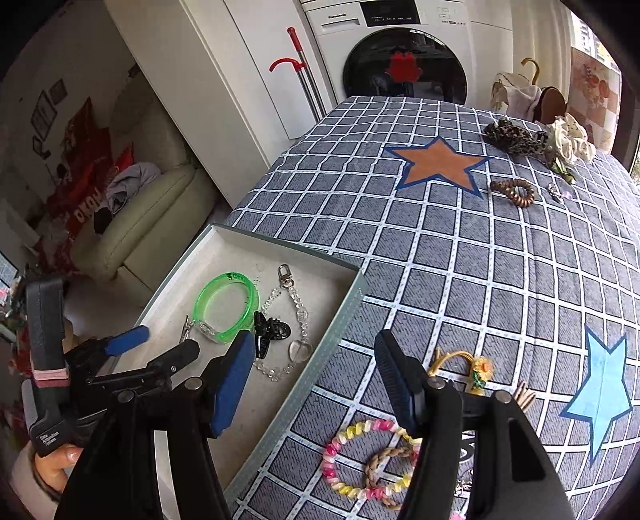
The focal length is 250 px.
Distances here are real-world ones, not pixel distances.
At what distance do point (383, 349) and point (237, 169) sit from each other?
36.43 inches

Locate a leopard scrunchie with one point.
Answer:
[516, 138]

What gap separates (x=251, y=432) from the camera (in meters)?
0.167

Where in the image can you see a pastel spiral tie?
(360, 460)

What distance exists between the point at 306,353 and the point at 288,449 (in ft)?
0.271

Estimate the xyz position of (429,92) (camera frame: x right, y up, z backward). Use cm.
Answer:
(44.1, 68.8, -67.0)

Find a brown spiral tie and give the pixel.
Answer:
(514, 192)

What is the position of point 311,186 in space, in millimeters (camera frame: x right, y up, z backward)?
(-2, 120, -325)

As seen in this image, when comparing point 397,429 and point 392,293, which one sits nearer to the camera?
point 397,429

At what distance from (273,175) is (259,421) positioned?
1.114 feet

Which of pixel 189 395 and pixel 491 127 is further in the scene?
pixel 491 127

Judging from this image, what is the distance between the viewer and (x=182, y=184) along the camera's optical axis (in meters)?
0.922

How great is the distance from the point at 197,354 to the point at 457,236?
26.2cm

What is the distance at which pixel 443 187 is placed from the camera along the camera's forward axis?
251 mm

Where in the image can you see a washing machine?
[404,68]

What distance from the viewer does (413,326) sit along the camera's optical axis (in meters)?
0.182

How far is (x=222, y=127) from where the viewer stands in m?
0.688

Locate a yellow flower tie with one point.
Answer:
(472, 364)

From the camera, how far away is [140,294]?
828 mm

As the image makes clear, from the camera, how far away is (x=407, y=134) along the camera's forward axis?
1.096 feet

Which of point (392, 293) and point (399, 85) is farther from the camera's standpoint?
point (399, 85)

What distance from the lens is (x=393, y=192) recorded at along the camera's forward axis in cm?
26.9
